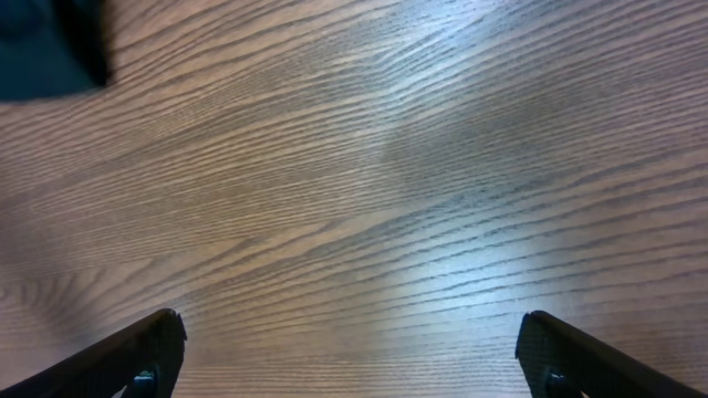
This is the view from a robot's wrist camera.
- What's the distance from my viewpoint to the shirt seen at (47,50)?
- Approx. 26.8 cm
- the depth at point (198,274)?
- Approx. 30.4 cm
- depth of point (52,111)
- Approx. 29.1 cm
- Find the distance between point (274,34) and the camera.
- Approx. 21.3 cm
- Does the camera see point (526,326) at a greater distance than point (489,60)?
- No
